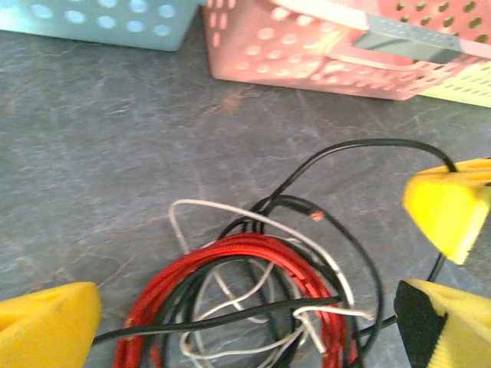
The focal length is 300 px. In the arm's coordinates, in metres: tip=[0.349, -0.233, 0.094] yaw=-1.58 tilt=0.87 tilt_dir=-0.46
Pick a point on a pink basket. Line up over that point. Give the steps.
Pink basket: pixel (360, 47)
Spot straight below the gripper: (188, 291)
Error right in the picture ≈ 0.073 m
Error up in the picture ≈ 0.125 m
Picture right, in the arm's axes = (cos(yaw), sin(yaw)) = (cos(-1.58), sin(-1.58)) = (-0.009, -1.000)
Picture up, in the arm's axes = (-sin(yaw), cos(yaw)) = (1.000, -0.009)
Move = error right × picture right + error up × picture up = 0.073 × (-0.009, -1.000) + 0.125 × (1.000, -0.009) = (0.124, -0.074) m
Goal = tip + move = (0.349, -0.233) + (0.124, -0.074) = (0.473, -0.307) m
Distance to move = √(0.124² + (-0.074)²) = 0.144 m
Lined up already (within 0.02 m)? 0.144 ≥ 0.02, so no
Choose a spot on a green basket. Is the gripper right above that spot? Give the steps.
Green basket: pixel (469, 87)
Spot straight below the gripper: (188, 291)
Error right in the picture ≈ 0.259 m
Error up in the picture ≈ 0.177 m
Picture right, in the arm's axes = (cos(yaw), sin(yaw)) = (cos(-1.58), sin(-1.58)) = (-0.009, -1.000)
Picture up, in the arm's axes = (-sin(yaw), cos(yaw)) = (1.000, -0.009)
Move = error right × picture right + error up × picture up = 0.259 × (-0.009, -1.000) + 0.177 × (1.000, -0.009) = (0.175, -0.261) m
Goal = tip + move = (0.349, -0.233) + (0.175, -0.261) = (0.524, -0.494) m
Distance to move = √(0.175² + (-0.261)²) = 0.314 m
Lined up (within 0.02 m)? 0.314 ≥ 0.02, so no
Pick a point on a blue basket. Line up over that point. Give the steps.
Blue basket: pixel (156, 24)
Spot straight below the gripper: (188, 291)
Error right in the picture ≈ -0.029 m
Error up in the picture ≈ 0.141 m
Picture right, in the arm's axes = (cos(yaw), sin(yaw)) = (cos(-1.58), sin(-1.58)) = (-0.009, -1.000)
Picture up, in the arm's axes = (-sin(yaw), cos(yaw)) = (1.000, -0.009)
Move = error right × picture right + error up × picture up = -0.029 × (-0.009, -1.000) + 0.141 × (1.000, -0.009) = (0.141, 0.028) m
Goal = tip + move = (0.349, -0.233) + (0.141, 0.028) = (0.490, -0.205) m
Distance to move = √(0.141² + 0.028²) = 0.144 m
Lined up already (within 0.02 m)? 0.144 ≥ 0.02, so no
